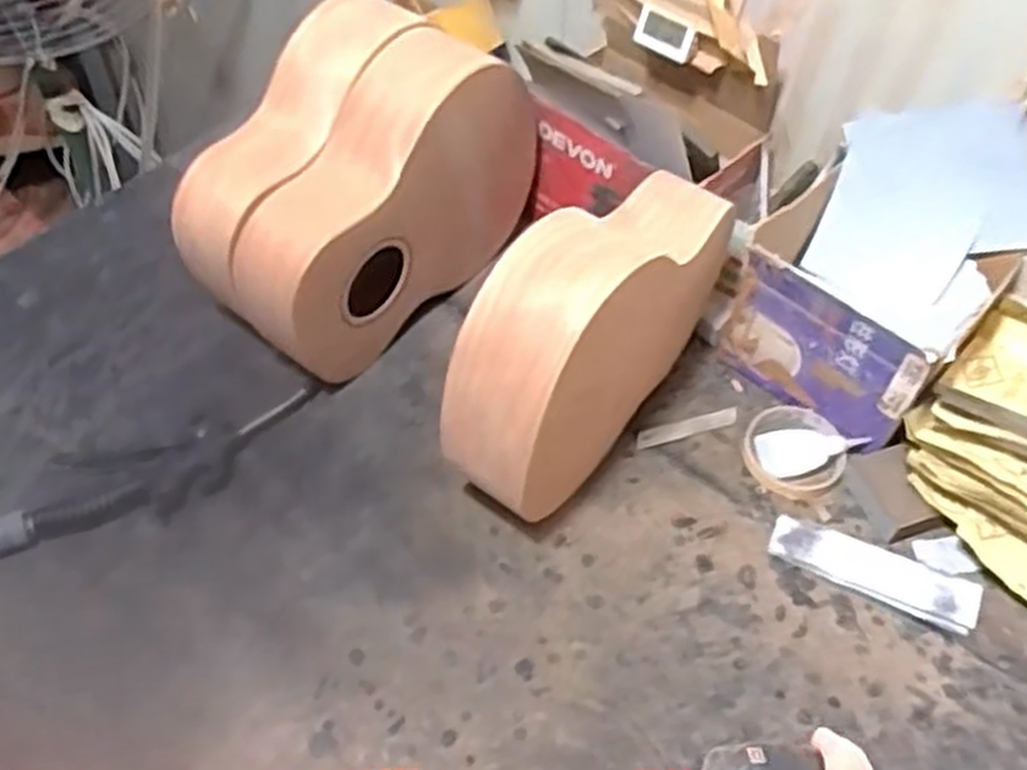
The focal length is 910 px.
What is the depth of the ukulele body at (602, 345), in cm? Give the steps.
Opposite edges: (681, 179), (468, 479)
Physical size ~ 28.2 cm
Size in pixels = sqrt((681 - 468)**2 + (479 - 179)**2) = 368 px
Depth = focal length * physical size / size in pixels = 910 * 28.2 / 368 = 69.7 cm
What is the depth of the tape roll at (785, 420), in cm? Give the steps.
Opposite edges: (741, 456), (847, 456)
Physical size ~ 8.9 cm
Size in pixels = 847 - 741 = 106 px
Depth = focal length * physical size / size in pixels = 910 * 8.9 / 106 = 76.4 cm
